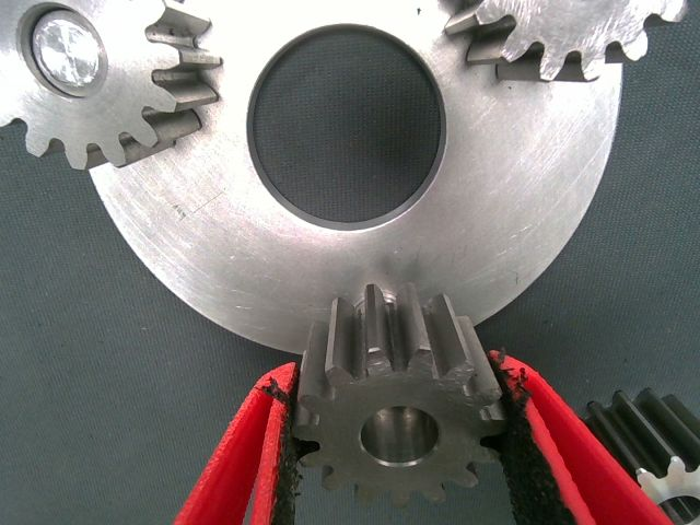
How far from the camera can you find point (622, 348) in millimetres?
144

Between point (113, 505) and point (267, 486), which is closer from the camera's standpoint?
point (267, 486)

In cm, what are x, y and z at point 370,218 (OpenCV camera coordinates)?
(0.4, -1.1, 12.2)

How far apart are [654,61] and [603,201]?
3.8cm

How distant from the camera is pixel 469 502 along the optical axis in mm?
175

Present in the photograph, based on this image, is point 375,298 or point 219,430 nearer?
point 375,298

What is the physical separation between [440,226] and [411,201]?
0.011 meters

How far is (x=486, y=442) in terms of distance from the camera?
8.1 centimetres

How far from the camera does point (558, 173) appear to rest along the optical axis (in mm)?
110

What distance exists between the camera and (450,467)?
0.271 feet

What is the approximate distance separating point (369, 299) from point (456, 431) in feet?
0.101

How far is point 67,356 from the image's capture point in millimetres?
143

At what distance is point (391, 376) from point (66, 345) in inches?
4.91

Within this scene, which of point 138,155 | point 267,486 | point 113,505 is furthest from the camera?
point 113,505

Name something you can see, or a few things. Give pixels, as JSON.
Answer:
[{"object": "smaller gear", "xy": [396, 410]}]

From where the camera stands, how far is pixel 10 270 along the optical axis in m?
0.129

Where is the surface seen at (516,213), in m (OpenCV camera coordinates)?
(0.044, -0.012, 0.115)

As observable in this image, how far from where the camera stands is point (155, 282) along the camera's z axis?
131 mm
